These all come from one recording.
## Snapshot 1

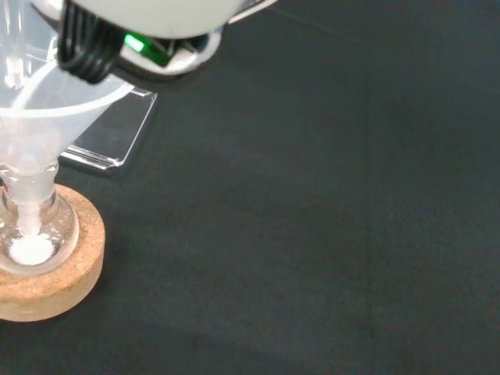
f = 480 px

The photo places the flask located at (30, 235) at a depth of 25.2cm.
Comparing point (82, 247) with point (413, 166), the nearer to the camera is point (82, 247).
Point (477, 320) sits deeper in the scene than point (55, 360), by 10.6cm.
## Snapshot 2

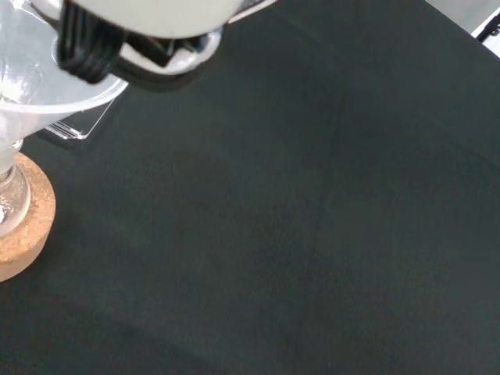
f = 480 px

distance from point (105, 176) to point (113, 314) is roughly 10.1cm
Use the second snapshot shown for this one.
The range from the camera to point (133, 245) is 32.6cm.
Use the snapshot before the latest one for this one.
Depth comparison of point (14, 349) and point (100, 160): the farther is point (100, 160).
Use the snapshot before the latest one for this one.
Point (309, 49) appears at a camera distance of 54.2cm.
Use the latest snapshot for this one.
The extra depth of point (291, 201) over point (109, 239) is 10.3cm.
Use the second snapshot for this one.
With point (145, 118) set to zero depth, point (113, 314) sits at -9.2cm.
